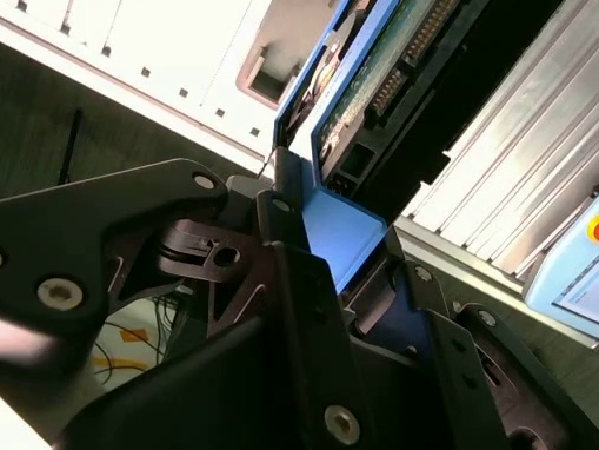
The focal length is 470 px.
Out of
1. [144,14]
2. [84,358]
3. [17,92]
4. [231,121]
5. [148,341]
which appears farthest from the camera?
[148,341]

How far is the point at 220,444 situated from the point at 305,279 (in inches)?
1.42

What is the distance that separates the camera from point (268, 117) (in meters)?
0.47

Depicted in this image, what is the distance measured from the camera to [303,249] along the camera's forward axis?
0.343ft

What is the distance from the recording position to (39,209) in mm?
80

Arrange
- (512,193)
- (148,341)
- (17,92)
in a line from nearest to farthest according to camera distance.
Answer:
(512,193)
(17,92)
(148,341)

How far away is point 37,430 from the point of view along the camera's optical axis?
0.206 feet

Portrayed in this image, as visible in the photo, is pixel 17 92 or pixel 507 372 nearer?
pixel 507 372

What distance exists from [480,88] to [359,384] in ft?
0.26

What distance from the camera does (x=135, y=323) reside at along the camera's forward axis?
1482 millimetres

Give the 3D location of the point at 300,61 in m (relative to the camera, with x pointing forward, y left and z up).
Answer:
(0.435, -0.001, 0.152)

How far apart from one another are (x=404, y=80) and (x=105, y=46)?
15.90 inches

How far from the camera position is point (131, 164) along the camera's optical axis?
136.6 cm

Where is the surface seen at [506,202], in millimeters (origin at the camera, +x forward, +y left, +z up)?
(520, -230, 25)

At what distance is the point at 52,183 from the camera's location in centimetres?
139.8

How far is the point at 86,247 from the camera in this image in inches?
3.03

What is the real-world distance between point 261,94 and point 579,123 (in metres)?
0.32

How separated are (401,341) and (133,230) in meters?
0.07

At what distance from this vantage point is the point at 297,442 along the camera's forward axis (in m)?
0.06

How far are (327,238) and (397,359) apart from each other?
48 mm

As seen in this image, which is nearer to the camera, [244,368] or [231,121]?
[244,368]

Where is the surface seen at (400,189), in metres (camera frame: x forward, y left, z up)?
(0.130, -0.028, 0.010)

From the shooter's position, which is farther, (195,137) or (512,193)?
(512,193)
